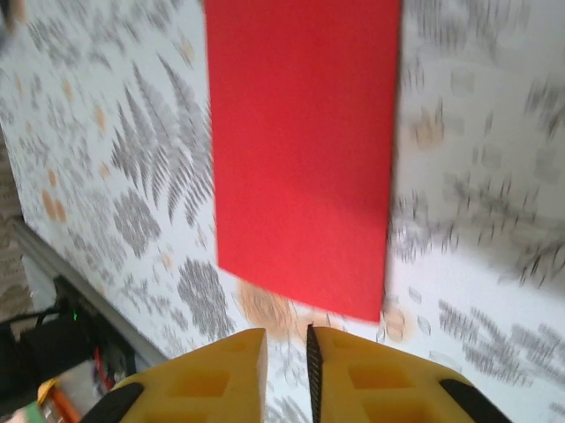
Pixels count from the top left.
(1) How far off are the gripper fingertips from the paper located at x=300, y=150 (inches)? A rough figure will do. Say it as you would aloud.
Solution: Three inches
